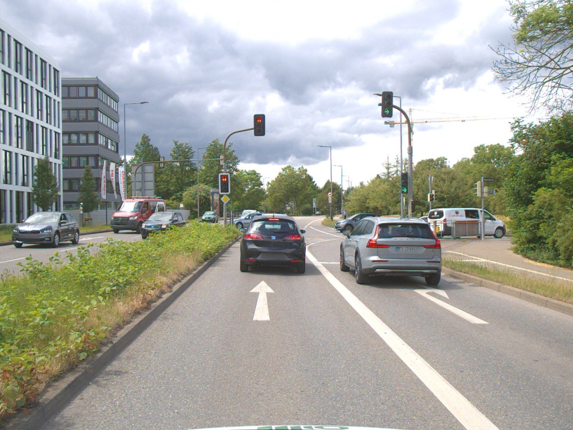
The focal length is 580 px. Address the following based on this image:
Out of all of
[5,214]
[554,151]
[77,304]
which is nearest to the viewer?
[77,304]

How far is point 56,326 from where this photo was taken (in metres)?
5.36

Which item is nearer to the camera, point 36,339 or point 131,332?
point 36,339

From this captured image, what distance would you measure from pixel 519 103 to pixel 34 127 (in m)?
54.6

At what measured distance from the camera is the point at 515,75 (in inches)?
754

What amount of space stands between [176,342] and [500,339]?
13.4ft

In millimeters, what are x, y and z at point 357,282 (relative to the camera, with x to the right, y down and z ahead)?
(1624, 1468, 13205)

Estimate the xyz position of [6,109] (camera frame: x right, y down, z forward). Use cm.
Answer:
(-2603, -934, 5306)

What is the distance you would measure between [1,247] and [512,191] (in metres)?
21.9

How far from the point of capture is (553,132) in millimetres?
22547

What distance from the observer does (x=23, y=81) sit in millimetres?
57149

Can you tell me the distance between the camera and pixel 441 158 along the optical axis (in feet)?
204

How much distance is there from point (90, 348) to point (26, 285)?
3113mm

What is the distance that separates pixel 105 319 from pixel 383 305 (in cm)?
514

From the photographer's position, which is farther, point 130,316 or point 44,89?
point 44,89

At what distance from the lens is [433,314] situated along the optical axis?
927 centimetres

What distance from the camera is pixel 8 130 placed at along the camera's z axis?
175 ft

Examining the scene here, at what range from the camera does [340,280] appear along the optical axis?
45.3ft

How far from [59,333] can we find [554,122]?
21.4 metres

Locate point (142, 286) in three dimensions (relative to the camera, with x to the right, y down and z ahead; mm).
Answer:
(-2368, 1121, 9452)

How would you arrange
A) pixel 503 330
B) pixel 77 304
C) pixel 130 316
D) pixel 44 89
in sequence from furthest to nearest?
pixel 44 89 → pixel 503 330 → pixel 130 316 → pixel 77 304

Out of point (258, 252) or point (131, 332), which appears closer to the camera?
point (131, 332)

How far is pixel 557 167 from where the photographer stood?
20323 mm
